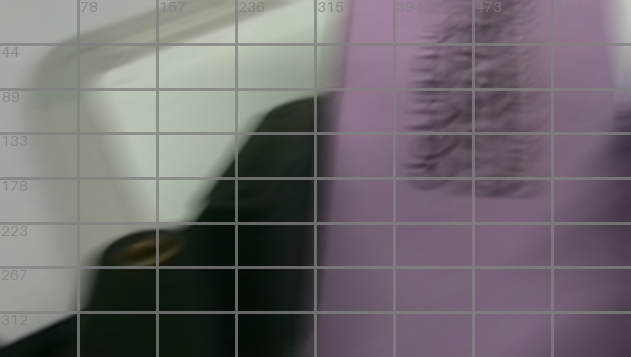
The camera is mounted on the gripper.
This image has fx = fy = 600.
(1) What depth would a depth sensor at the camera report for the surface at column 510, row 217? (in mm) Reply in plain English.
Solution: 82 mm.
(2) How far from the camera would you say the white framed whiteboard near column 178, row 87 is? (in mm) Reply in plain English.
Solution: 197 mm, roughly.
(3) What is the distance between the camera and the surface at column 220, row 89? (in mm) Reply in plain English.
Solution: I'd estimate 195 mm.
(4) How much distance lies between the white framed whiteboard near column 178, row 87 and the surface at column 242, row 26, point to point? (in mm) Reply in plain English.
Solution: Roughly 31 mm.
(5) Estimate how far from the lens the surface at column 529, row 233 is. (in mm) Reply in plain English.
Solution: The camera is 81 mm from the surface at column 529, row 233.
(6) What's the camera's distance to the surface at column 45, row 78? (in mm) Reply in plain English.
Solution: About 201 mm.
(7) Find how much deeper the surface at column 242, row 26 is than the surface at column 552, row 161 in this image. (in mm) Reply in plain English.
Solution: The gap is 124 mm.
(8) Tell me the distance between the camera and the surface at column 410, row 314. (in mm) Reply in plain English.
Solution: 81 mm.
